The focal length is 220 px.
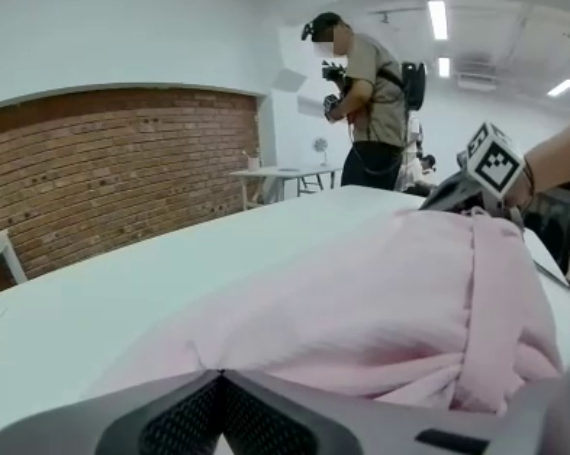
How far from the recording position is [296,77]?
198.1cm

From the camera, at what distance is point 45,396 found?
2.28 inches

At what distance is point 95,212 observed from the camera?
1.02m

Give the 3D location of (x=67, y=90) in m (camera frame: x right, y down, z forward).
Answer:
(-1.070, -0.832, 0.722)

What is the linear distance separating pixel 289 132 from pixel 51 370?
233.4cm

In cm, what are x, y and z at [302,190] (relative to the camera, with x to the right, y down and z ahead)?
(17.2, -35.9, 219.8)

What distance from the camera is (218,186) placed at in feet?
5.95

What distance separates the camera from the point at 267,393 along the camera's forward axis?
7.4cm

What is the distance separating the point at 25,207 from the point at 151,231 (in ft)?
2.79

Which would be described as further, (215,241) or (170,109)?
(170,109)

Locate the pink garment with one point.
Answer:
(377, 309)

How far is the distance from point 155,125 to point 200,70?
1.724 feet

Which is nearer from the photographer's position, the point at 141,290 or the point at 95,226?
the point at 141,290

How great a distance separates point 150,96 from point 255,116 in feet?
3.40

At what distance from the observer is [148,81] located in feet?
3.54

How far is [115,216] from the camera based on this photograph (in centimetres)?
113.3

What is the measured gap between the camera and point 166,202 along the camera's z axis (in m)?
1.44

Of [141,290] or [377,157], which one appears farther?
[377,157]
